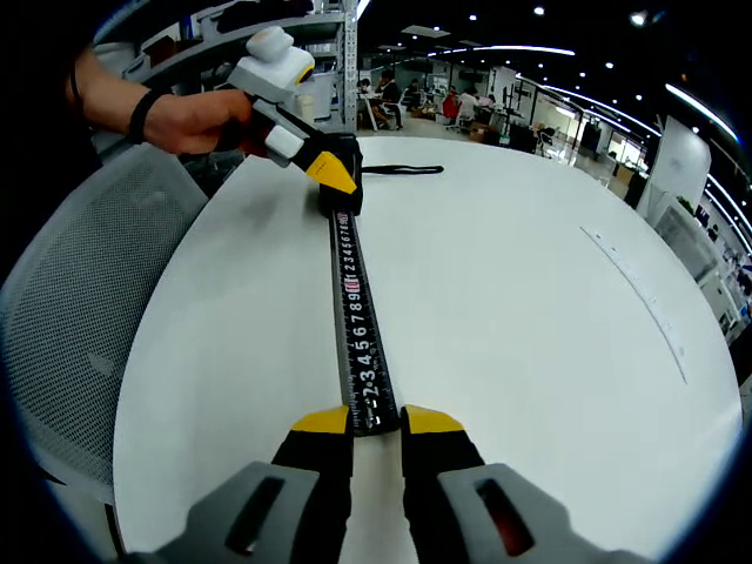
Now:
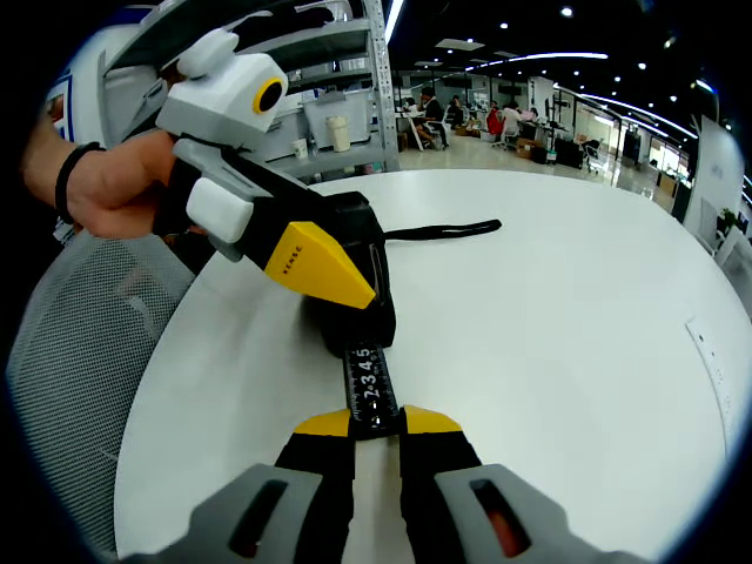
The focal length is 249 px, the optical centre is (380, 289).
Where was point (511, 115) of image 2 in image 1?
[468, 100]
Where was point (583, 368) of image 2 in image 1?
[483, 225]
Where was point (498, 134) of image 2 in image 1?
[453, 117]
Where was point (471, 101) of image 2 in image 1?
[430, 85]
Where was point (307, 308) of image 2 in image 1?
[309, 200]
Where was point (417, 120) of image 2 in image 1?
[374, 101]
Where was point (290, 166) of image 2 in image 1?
hidden
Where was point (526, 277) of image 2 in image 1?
[446, 189]
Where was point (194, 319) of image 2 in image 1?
[219, 217]
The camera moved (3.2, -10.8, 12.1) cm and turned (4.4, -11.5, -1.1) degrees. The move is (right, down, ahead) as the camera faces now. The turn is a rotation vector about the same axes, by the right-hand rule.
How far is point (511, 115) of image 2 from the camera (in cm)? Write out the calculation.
Match in image 1: (468, 100)
Lens distortion: too large to triangulate
Estimated depth ~ 342.4 cm
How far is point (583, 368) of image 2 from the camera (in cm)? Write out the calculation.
Match in image 1: (483, 225)
Lens distortion: too large to triangulate
Estimated depth ~ 12.5 cm
